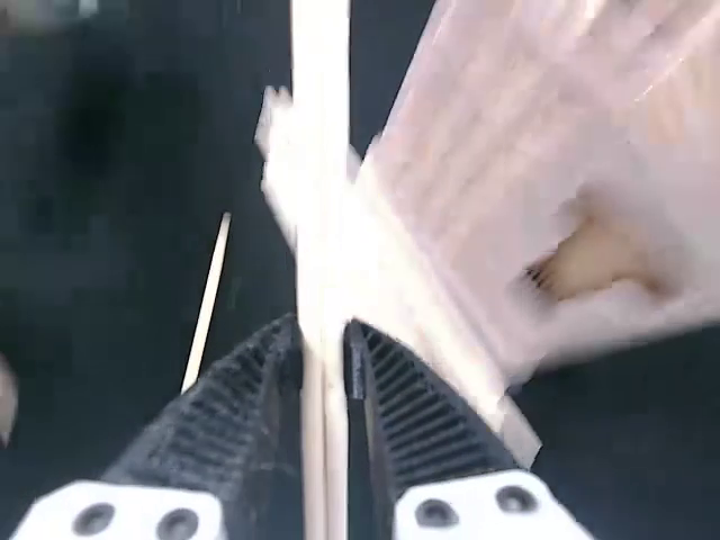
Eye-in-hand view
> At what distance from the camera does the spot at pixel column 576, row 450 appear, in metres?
Approx. 0.269 meters.
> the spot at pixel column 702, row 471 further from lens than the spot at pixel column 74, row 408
Yep.
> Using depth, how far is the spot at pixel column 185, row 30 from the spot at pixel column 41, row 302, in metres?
Approx. 0.169 meters.
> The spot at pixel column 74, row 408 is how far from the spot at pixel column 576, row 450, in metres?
Approx. 0.246 meters.
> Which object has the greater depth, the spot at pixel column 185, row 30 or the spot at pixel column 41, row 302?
The spot at pixel column 185, row 30.
